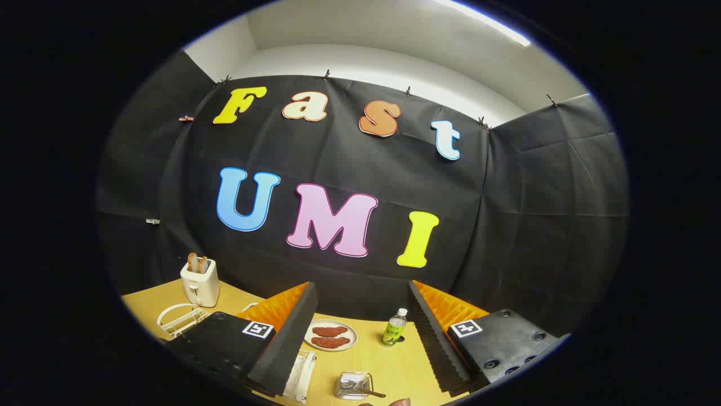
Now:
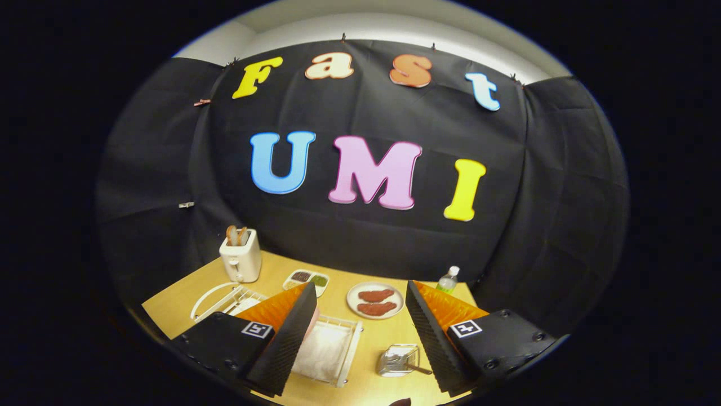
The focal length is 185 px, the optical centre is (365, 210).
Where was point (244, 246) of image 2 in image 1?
[203, 274]
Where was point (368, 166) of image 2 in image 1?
[325, 215]
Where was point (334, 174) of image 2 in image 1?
[294, 219]
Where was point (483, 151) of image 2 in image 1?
[438, 202]
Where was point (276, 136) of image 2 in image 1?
[244, 173]
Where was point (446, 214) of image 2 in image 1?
[399, 262]
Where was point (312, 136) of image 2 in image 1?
[277, 179]
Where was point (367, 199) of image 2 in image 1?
[323, 246]
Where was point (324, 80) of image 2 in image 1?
[298, 121]
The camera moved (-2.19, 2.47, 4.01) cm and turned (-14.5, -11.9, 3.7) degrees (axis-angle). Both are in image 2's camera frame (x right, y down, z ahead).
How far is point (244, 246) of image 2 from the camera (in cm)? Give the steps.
Same point in image 1: (203, 274)
Lens distortion: too large to triangulate
Estimated depth ≈ 50.3 cm
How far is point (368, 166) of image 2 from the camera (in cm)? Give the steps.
Same point in image 1: (325, 215)
Lens distortion: too large to triangulate
Estimated depth ≈ 66.1 cm
